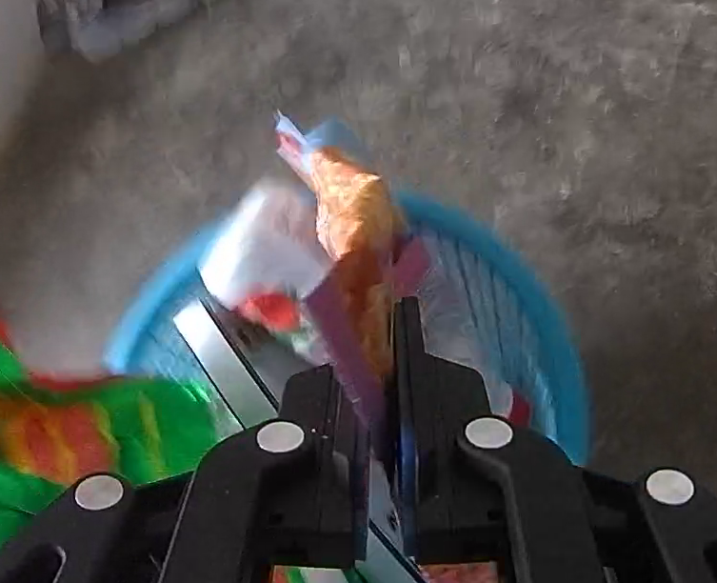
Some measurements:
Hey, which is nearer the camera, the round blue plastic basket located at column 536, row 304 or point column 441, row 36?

the round blue plastic basket located at column 536, row 304

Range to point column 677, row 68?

485 millimeters

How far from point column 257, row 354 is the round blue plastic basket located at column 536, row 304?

129 millimeters

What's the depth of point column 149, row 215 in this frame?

669 millimeters

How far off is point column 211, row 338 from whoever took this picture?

282 millimeters

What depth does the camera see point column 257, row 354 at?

274 millimeters

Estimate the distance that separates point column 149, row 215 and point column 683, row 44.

631 millimeters

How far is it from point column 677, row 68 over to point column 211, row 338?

496 millimeters

